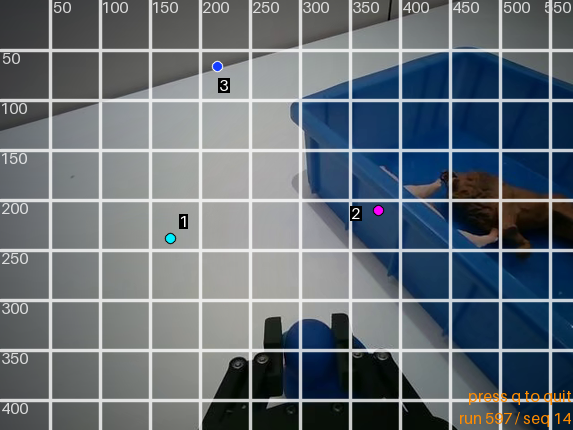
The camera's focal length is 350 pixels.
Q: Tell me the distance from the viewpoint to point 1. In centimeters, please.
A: 25.2 cm
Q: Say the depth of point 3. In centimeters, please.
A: 46.6 cm
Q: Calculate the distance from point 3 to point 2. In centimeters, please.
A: 35.8 cm
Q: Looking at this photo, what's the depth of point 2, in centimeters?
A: 19.9 cm
